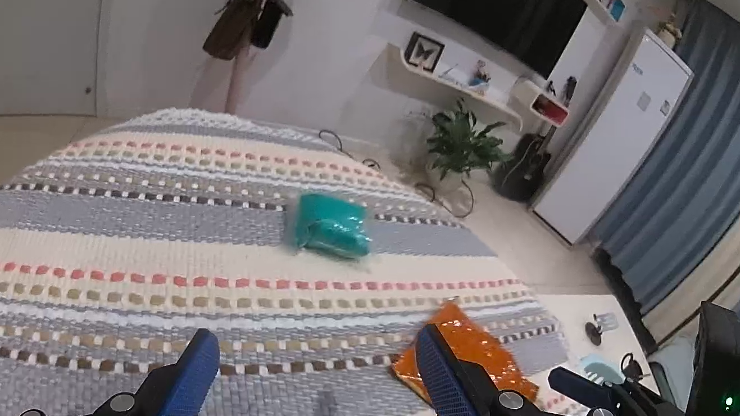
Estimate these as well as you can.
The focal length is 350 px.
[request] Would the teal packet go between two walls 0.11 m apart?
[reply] yes
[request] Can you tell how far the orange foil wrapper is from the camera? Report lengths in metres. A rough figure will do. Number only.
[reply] 0.23
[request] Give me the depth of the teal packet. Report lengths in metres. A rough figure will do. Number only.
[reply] 0.24
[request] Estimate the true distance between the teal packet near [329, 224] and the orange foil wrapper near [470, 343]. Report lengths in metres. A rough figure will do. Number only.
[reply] 0.14
